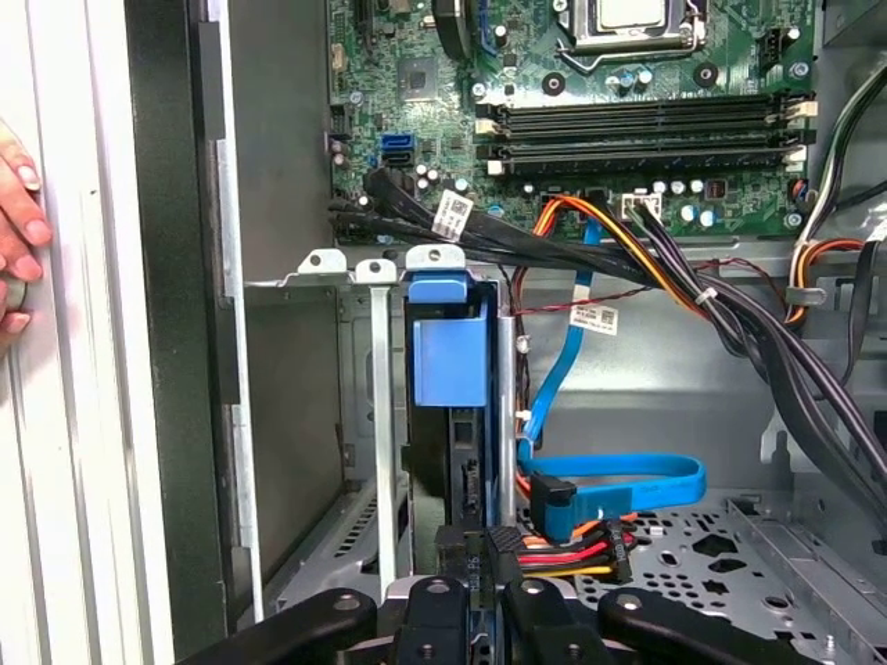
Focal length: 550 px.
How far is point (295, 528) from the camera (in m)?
0.24
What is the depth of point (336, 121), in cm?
29.7
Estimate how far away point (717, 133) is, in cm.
27.0
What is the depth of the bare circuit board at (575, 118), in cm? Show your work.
Physical size ~ 23.9 cm
Edges: (331, 118), (814, 118)
Apparent size = 814 - 331 = 483 px
Distance = focal length * physical size / apparent size = 550 * 23.9 / 483 = 27.2 cm
